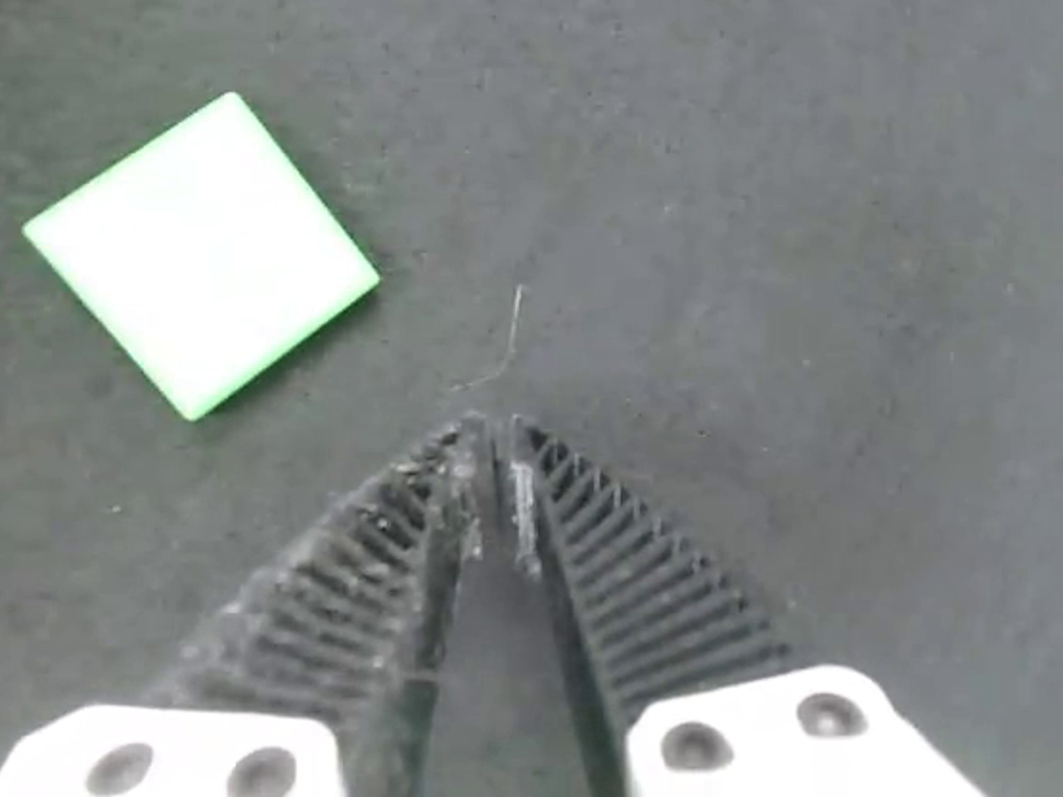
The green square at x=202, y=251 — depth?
Somewhere near 13.5 cm.
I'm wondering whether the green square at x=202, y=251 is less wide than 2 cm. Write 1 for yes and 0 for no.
0
